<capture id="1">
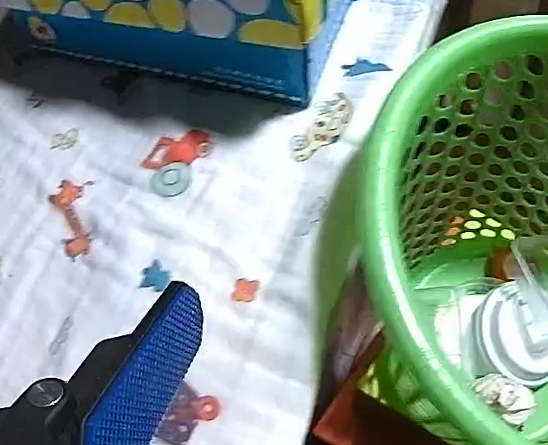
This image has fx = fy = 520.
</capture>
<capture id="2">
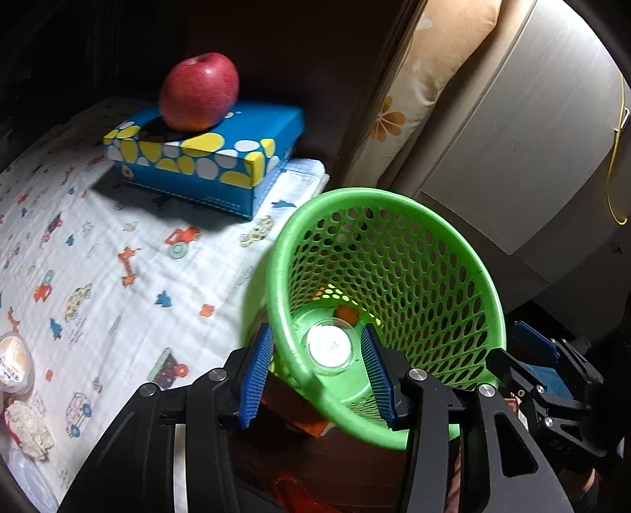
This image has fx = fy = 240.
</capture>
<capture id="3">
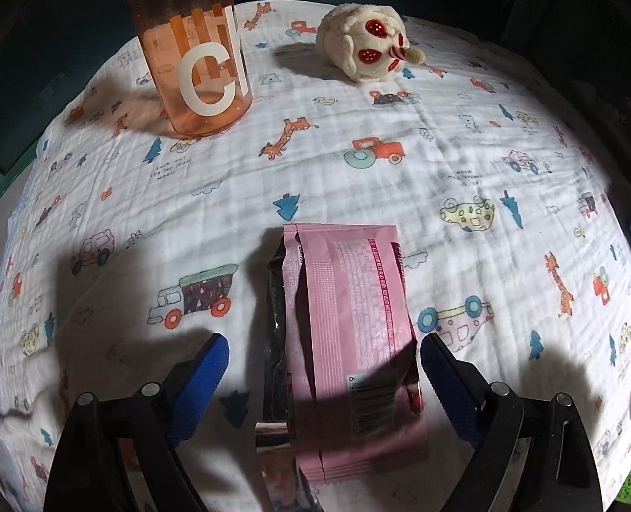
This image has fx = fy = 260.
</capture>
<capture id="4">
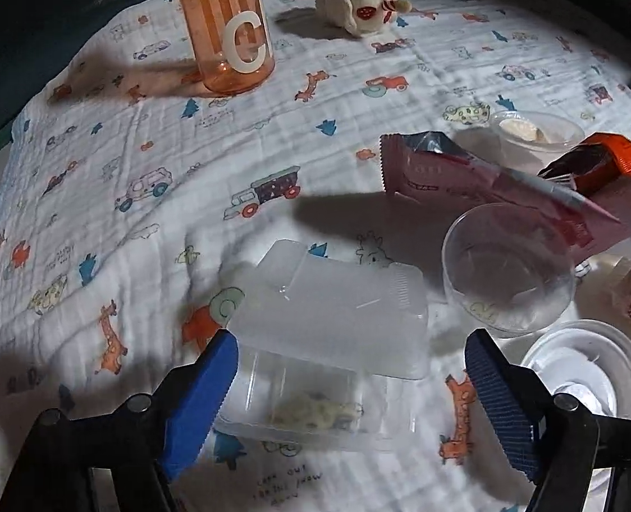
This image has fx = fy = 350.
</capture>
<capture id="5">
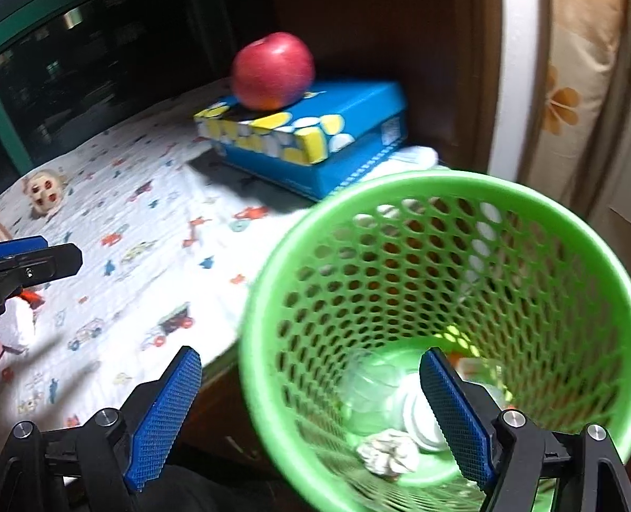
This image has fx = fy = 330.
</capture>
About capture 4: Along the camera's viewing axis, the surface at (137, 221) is 0.228 m out.
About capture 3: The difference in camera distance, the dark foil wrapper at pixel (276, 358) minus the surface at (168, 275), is -0.023 m.
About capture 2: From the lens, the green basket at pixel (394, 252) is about 0.334 m away.
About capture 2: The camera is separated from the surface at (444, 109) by 0.490 m.
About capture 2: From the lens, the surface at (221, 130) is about 0.205 m away.
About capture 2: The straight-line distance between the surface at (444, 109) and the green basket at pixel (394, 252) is 0.500 m.
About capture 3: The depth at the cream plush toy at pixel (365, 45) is 0.167 m.
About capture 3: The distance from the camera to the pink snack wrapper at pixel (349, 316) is 0.104 m.
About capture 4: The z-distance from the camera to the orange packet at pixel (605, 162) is 0.122 m.
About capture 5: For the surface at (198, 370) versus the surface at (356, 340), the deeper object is the surface at (356, 340).
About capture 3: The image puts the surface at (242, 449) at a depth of 0.096 m.
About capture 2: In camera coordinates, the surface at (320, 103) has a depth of 0.267 m.
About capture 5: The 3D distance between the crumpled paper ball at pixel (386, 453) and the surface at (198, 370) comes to 0.264 m.
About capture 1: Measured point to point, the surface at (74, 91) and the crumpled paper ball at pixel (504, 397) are 0.362 m apart.
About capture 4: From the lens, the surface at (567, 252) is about 0.129 m away.
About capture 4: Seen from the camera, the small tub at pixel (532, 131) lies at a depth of 0.207 m.
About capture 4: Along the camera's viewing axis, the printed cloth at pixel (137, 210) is 0.234 m out.
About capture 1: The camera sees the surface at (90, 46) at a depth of 0.305 m.
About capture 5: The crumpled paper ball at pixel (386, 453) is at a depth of 0.285 m.
